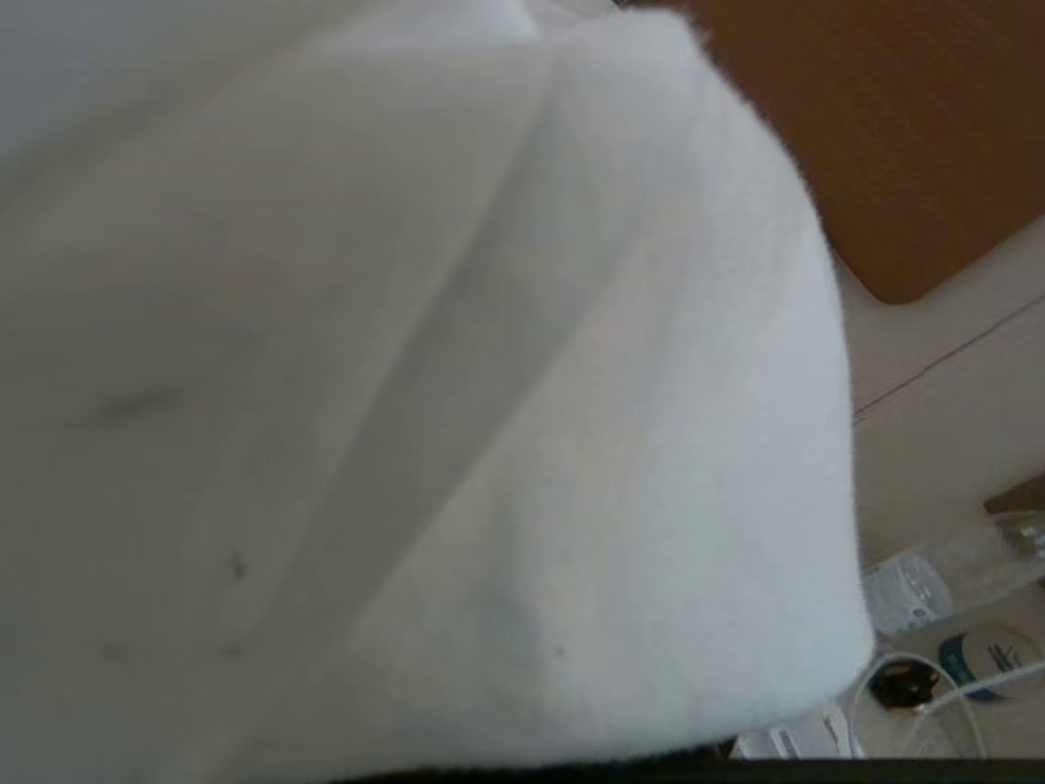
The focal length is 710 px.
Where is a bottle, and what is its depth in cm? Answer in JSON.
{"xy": [982, 562], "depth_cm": 70.7}
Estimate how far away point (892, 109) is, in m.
0.714
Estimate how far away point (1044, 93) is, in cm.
63.4
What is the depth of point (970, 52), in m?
0.660
